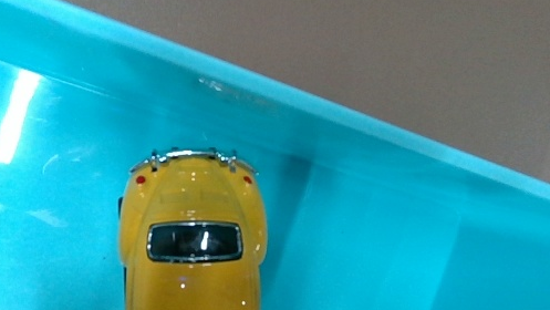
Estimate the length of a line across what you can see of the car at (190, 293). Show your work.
Physical size ≈ 4.3 cm
Opposite edges: (125, 293), (259, 293)
Size in pixels = 259 - 125 = 134 px
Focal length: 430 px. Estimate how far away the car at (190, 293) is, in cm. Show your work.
Distance = focal length × physical size / size in pixels = 430 × 4.3 / 134 = 13.8 cm
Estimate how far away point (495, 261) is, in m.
0.199
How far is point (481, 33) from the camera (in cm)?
21.2
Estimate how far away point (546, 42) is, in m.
0.221
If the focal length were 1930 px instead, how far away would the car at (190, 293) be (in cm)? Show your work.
Distance = focal length × physical size / size in pixels = 1930 × 4.3 / 134 = 61.9 cm
